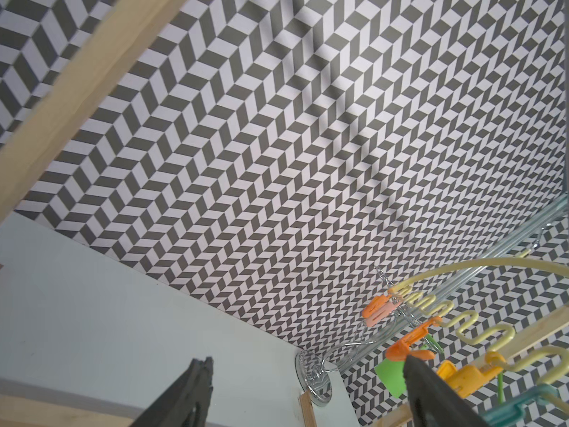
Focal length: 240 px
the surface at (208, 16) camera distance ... 336 mm
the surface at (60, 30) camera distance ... 315 mm
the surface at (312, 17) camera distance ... 361 mm
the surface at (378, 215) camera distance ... 566 mm
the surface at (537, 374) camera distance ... 561 mm
